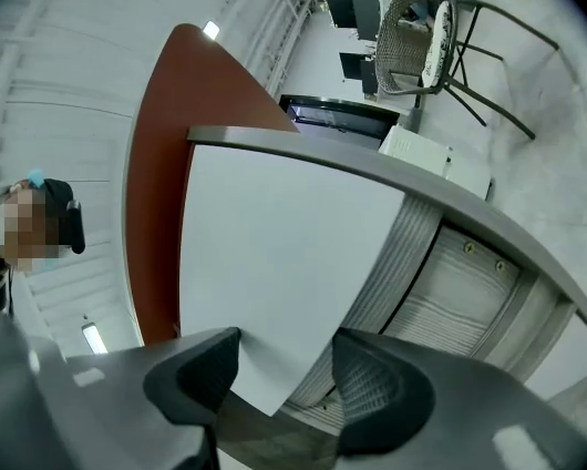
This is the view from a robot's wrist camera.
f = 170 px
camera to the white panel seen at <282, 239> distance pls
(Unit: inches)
About 3.0in
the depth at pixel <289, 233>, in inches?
About 3.0in
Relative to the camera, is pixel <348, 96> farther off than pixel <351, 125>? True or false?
False
